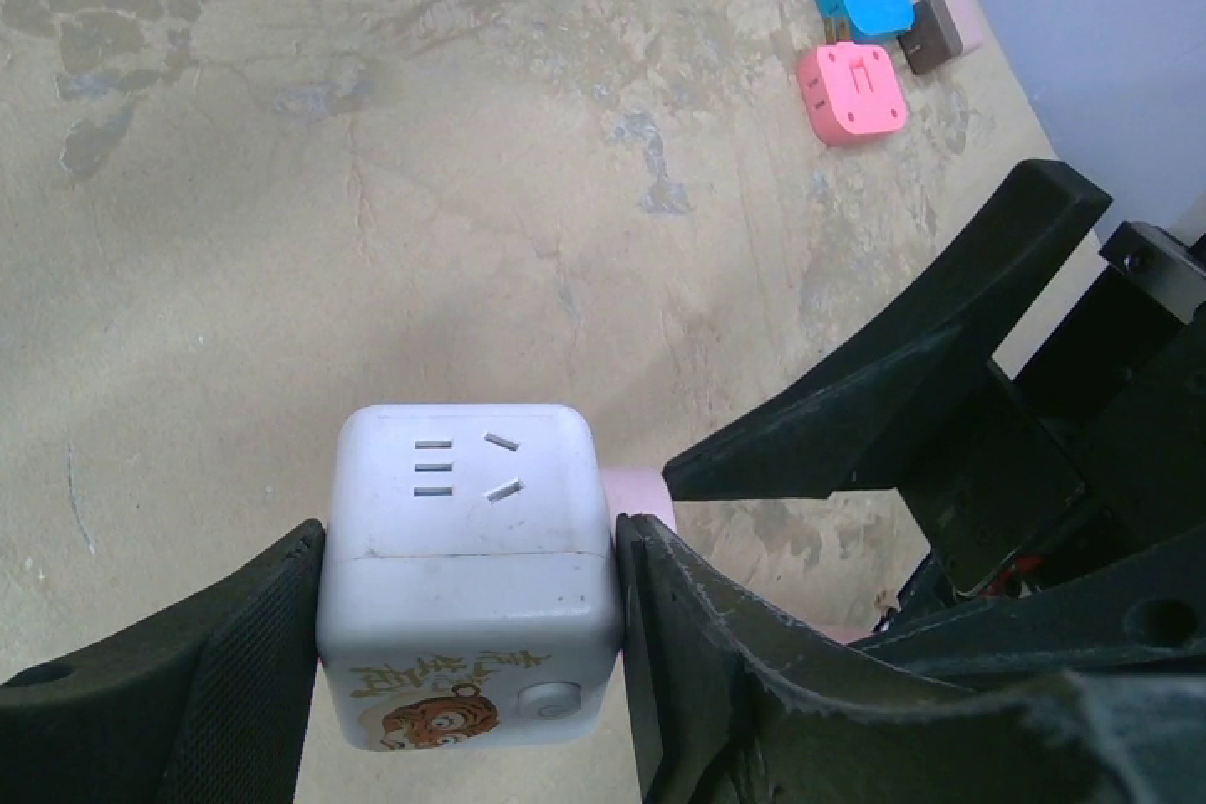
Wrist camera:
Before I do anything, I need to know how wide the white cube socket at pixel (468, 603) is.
Somewhere near 0.053 m.
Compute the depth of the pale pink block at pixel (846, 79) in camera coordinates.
Estimated at 0.407 m.
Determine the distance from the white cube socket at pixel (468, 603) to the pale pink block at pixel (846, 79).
The distance is about 0.406 m.
